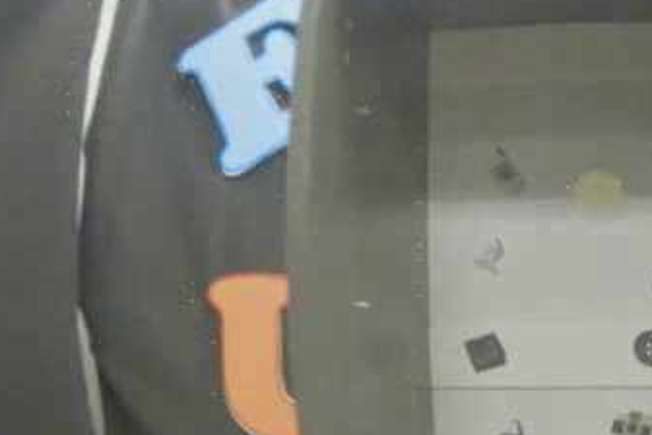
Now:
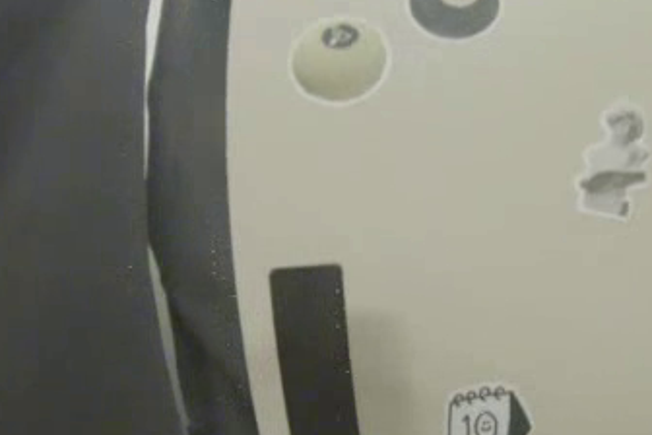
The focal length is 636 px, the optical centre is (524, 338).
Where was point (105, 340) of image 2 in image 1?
[33, 401]
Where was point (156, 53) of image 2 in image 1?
[97, 97]
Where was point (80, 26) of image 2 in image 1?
[26, 61]
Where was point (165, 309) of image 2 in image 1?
[95, 370]
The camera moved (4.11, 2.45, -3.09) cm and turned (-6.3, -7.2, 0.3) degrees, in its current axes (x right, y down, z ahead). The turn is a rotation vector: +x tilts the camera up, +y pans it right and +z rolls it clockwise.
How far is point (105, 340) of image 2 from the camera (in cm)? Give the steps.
Same point in image 1: (33, 401)
Lens distortion: too large to triangulate
Estimated depth ≈ 99.6 cm
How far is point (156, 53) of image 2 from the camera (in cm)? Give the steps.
Same point in image 1: (97, 97)
Lens distortion: too large to triangulate
Estimated depth ≈ 105.3 cm
